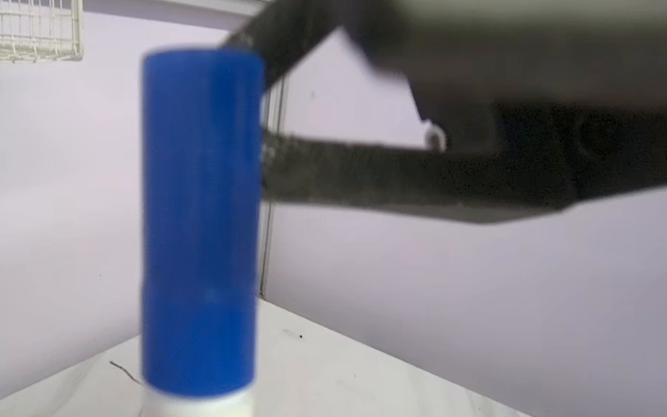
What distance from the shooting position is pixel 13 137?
0.415m

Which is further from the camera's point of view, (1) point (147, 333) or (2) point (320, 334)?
(2) point (320, 334)

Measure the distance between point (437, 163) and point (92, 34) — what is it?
487mm

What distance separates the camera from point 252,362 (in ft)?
0.176

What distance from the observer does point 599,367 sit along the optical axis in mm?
618

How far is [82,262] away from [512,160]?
0.512 meters

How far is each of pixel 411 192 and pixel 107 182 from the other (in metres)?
0.507

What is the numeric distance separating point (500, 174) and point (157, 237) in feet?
0.240

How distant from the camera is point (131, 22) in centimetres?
51.8

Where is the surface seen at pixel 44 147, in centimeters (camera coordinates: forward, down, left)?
(44.5, -6.1, 28.6)

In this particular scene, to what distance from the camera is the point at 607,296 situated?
61.0 centimetres

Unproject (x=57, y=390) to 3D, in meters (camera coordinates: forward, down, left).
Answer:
(0.445, 0.177, 0.286)

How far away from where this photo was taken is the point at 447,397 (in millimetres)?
591

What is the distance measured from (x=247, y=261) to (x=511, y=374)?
66.8cm

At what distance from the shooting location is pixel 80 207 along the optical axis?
493mm

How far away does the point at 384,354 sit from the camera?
2.176 ft

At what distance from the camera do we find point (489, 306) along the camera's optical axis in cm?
65.9

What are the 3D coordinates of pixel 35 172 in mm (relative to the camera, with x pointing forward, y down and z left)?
(438, -37, 294)

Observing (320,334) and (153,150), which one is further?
(320,334)
